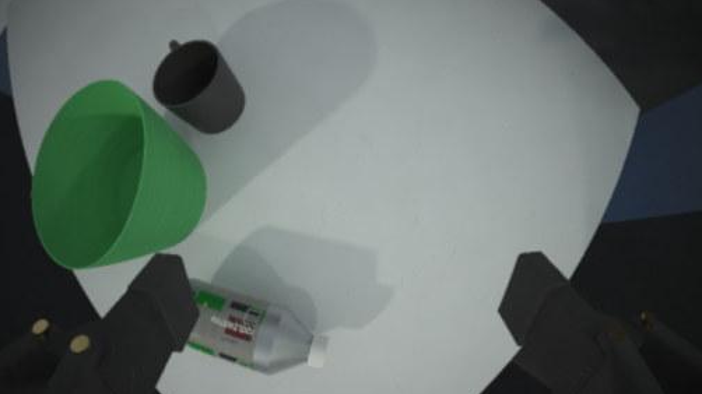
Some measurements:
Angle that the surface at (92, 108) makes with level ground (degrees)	85 degrees
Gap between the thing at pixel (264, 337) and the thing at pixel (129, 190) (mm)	39 mm
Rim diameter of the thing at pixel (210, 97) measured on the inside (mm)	69 mm
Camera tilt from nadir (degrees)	8 degrees
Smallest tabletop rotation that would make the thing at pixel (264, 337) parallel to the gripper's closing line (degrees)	12 degrees
